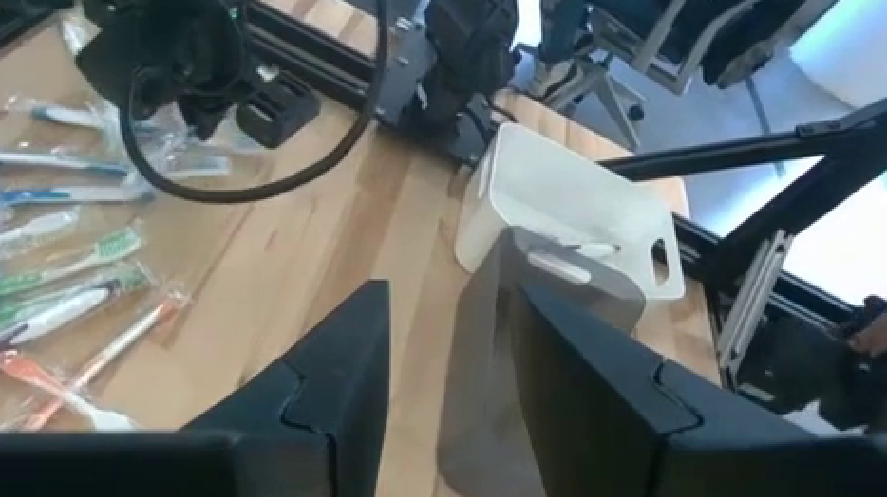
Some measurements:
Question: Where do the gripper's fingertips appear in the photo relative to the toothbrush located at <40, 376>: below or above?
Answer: above

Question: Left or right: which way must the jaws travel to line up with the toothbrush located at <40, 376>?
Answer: left

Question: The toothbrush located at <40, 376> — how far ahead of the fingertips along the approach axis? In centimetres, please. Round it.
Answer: 20

